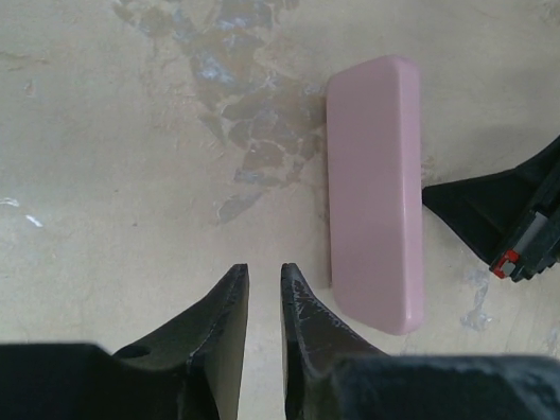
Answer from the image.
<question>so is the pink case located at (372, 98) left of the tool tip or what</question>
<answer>Nope</answer>
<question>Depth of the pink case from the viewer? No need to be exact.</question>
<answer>Approx. 9 inches</answer>
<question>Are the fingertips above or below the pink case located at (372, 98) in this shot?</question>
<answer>Below</answer>
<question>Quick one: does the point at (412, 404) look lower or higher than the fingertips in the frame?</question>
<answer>Lower</answer>
